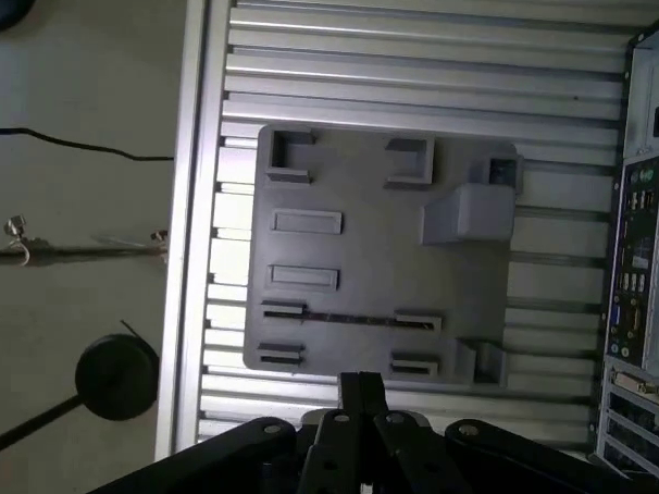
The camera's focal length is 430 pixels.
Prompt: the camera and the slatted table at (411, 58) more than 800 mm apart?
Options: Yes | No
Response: No

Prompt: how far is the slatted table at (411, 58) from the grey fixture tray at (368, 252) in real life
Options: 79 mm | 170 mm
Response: 170 mm

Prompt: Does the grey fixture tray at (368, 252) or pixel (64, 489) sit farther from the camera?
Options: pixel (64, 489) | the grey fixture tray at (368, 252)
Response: pixel (64, 489)

